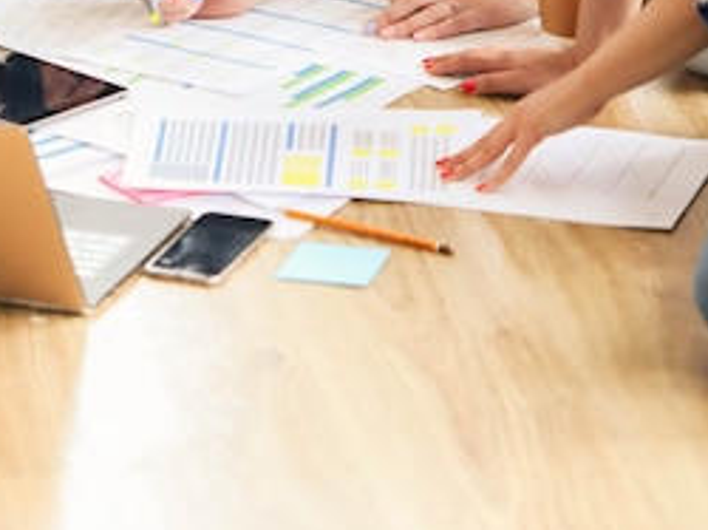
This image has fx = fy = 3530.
At its longest, the bar chart printout at (x=298, y=154) measures roughly 0.31 meters.
